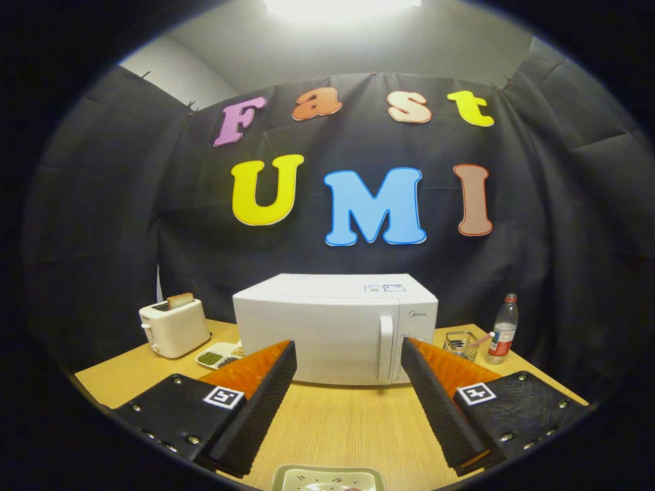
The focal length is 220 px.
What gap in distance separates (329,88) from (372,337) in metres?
1.125

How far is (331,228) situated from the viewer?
0.778 meters

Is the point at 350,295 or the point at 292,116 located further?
the point at 292,116

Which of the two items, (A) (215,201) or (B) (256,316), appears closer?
(B) (256,316)

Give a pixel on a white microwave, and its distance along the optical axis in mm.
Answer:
(335, 329), 374 mm

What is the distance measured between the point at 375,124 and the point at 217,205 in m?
0.736

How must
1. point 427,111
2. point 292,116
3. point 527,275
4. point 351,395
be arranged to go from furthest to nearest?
point 292,116
point 427,111
point 527,275
point 351,395

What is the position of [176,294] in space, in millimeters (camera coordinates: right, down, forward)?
(-729, 256, 865)

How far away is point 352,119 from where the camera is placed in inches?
30.00

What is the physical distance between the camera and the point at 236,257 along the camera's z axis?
32.76 inches

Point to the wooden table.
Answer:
(344,426)

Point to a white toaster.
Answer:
[174,327]

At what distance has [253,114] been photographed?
864 mm

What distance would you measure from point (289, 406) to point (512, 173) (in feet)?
3.547

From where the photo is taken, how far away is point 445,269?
68.2 cm

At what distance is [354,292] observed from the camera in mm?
419

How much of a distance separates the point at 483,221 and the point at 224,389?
0.842 m

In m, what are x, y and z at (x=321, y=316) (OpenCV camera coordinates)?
(-0.012, 0.142, 0.376)

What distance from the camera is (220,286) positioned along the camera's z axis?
0.838 m

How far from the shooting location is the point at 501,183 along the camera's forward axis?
61.9 centimetres

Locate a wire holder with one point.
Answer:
[460,344]

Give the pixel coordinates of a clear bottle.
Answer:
(503, 329)
